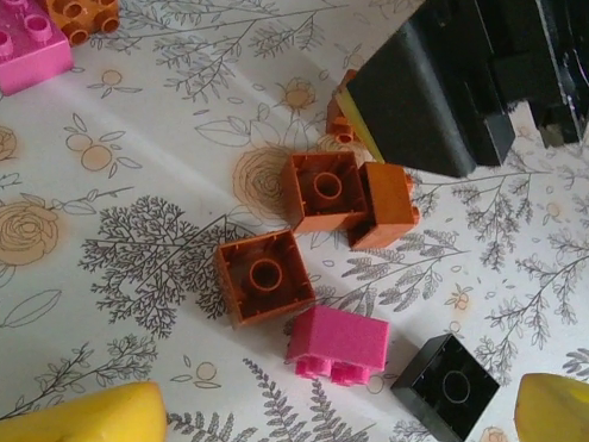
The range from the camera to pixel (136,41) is 23 cm.
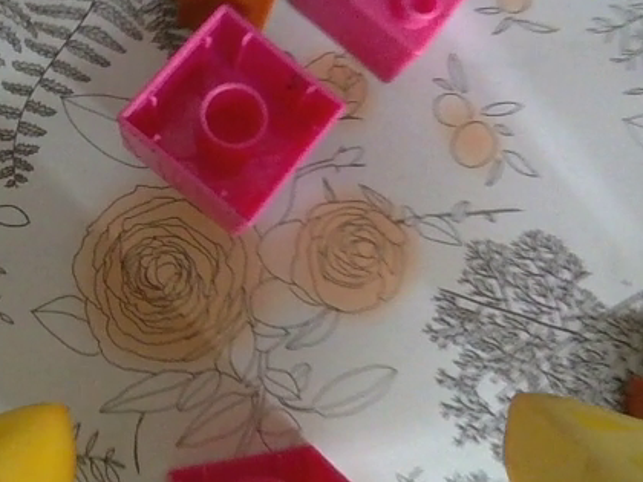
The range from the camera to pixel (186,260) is 13 cm.
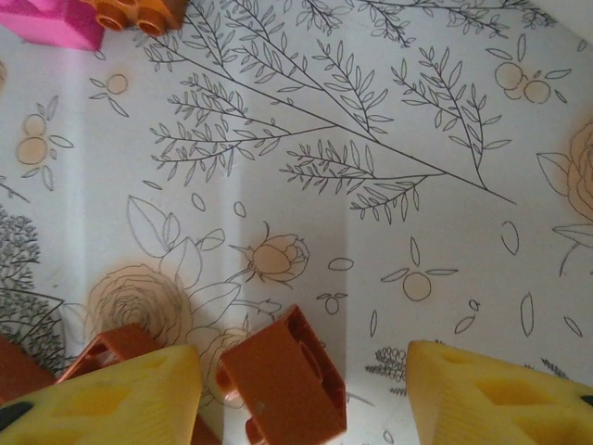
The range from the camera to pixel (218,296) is 13 cm.
